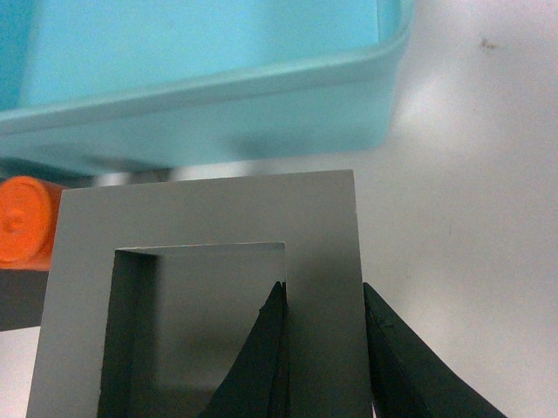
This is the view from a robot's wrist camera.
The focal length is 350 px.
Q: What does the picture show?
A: A grey, square-edged object with a recess sits between dark gripper fingers, with a light blue container and a round-faced orange object nearby on a pale surface.
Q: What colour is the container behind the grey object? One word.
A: Blue
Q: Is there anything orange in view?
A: Yes, at the left side.
Q: Compute the depth of the blue box at (218, 96) in camera coordinates. Answer in a sentence.
A: The range from the camera to the blue box at (218, 96) is 13.8 centimeters.
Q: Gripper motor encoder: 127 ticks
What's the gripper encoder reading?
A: 127 ticks
